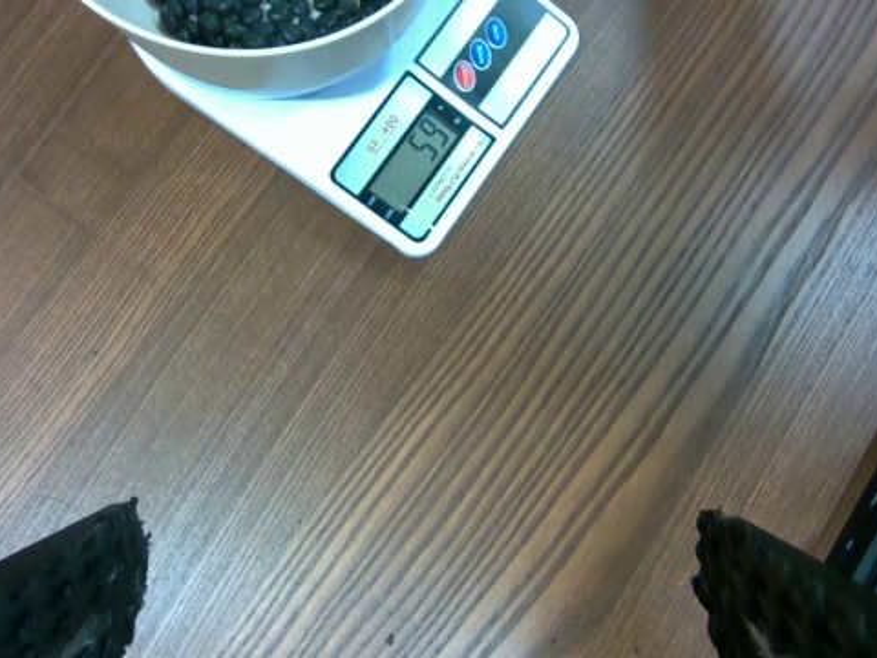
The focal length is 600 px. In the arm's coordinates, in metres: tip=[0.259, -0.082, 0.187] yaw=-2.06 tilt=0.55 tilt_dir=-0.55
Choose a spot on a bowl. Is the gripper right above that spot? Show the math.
Bowl: at (284, 72)
Going straight down, the gripper lands at: (416, 437)
Offset right in the picture ≈ -0.053 m
Offset up in the picture ≈ 0.140 m
Picture right, in the arm's axes = (cos(yaw), sin(yaw)) = (cos(-2.06), sin(-2.06)) = (-0.470, -0.883)
Picture up, in the arm's axes = (-sin(yaw), cos(yaw)) = (0.883, -0.470)
Move = offset right · picture right + offset up · picture up = -0.053 · (-0.470, -0.883) + 0.140 · (0.883, -0.470) = (0.149, -0.019) m
Goal = tip + move = (0.259, -0.082) + (0.149, -0.019) = (0.408, -0.101) m
Distance to move = √(0.149² + (-0.019)²) = 0.150 m
Lined up (within 0.02 m)? 0.150 ≥ 0.02, so no
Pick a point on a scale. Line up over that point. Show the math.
Scale: at (393, 139)
Going straight down, the gripper lands at: (416, 437)
Offset right in the picture ≈ -0.013 m
Offset up in the picture ≈ 0.142 m
Picture right, in the arm's axes = (cos(yaw), sin(yaw)) = (cos(-2.06), sin(-2.06)) = (-0.470, -0.883)
Picture up, in the arm's axes = (-sin(yaw), cos(yaw)) = (0.883, -0.470)
Move = offset right · picture right + offset up · picture up = -0.013 · (-0.470, -0.883) + 0.142 · (0.883, -0.470) = (0.131, -0.055) m
Goal = tip + move = (0.259, -0.082) + (0.131, -0.055) = (0.390, -0.137) m
Distance to move = √(0.131² + (-0.055)²) = 0.142 m
Lined up already (within 0.02 m)? 0.142 ≥ 0.02, so no
